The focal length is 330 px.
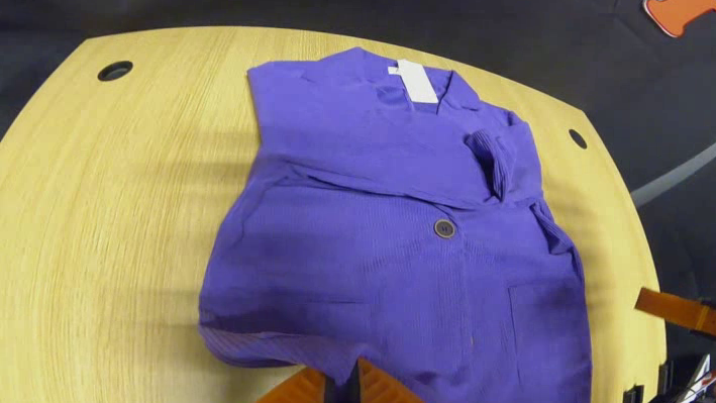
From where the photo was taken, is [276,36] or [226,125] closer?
[226,125]

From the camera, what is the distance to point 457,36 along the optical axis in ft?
1.62

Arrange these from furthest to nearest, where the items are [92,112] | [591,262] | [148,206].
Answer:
[591,262], [92,112], [148,206]

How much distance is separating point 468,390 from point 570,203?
14.39 inches

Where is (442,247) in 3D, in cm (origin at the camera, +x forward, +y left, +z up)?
(31.5, -8.6, -5.1)

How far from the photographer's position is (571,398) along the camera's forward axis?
244 millimetres

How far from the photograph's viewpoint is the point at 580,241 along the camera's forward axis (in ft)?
1.31

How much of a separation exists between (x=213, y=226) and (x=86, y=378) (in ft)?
0.67

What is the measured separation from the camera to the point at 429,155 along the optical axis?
37.0 centimetres

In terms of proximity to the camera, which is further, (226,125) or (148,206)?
(226,125)

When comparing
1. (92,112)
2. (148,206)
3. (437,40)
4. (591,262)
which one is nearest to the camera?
(148,206)

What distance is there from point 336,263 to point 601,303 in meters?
0.40

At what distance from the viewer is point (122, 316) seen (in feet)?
0.67

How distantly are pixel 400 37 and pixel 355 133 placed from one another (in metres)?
0.30

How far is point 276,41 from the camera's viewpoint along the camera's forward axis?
46.1 cm

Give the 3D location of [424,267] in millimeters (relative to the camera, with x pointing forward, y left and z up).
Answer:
(298, -65, -70)

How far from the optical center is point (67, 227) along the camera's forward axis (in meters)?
0.23

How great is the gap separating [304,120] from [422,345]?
0.29 metres

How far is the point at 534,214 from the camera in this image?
1.225ft

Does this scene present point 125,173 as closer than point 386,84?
Yes

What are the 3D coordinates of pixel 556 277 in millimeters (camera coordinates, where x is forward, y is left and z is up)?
(335, -248, -96)

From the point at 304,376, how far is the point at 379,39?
579mm

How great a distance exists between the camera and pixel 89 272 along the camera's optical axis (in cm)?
21.2
